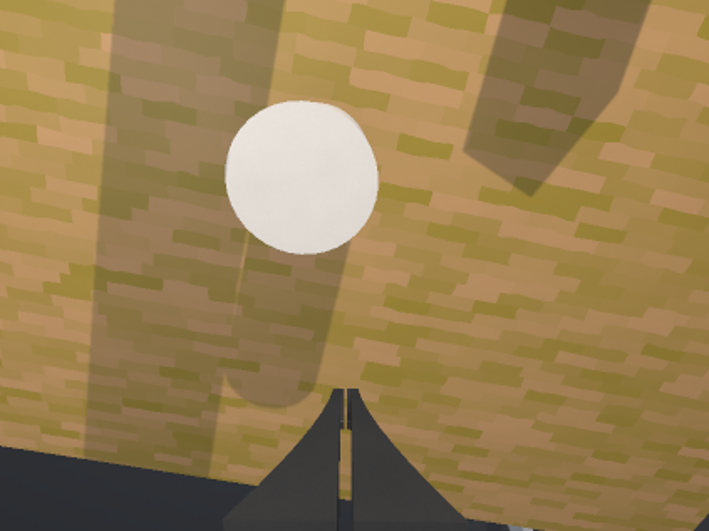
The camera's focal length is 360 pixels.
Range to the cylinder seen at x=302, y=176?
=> Around 0.145 meters.
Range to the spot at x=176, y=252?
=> Around 0.237 meters.
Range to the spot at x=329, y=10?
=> Around 0.181 meters.
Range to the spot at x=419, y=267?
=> Around 0.243 meters.
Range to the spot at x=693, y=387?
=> Around 0.288 meters.
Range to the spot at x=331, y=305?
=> Around 0.255 meters.
